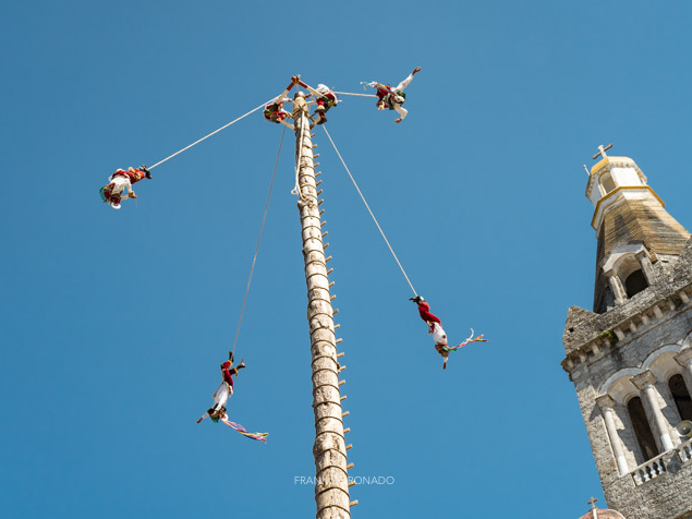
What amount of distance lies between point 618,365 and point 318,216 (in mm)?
18467

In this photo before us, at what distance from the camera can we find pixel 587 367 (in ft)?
107

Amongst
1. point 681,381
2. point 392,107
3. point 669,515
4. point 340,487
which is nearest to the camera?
point 340,487

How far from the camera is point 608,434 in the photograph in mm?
30093

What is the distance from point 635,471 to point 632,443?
159 cm

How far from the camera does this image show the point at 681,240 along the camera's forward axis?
119 ft

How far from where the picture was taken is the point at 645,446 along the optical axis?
98.8 ft

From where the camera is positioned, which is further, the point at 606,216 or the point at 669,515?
the point at 606,216

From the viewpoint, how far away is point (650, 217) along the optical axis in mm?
38053

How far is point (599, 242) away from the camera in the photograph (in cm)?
3949

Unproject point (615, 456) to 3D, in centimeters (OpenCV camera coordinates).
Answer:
(848, 620, 2936)

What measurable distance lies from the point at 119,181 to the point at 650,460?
19.1 metres

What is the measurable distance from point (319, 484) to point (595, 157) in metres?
34.9

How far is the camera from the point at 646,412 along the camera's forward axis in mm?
30096

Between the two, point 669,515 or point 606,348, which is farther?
point 606,348

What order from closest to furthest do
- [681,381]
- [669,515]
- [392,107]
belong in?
[392,107] → [669,515] → [681,381]

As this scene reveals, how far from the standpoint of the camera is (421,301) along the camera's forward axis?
1603cm

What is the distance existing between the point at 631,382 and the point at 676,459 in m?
3.81

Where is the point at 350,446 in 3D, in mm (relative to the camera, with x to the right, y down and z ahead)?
(63, 2725, 13578)

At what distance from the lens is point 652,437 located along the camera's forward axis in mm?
30565

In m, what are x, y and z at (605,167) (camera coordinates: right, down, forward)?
(11.90, -4.23, 42.74)

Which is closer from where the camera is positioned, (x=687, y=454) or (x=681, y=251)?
(x=687, y=454)

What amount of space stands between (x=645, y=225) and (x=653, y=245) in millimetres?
2115
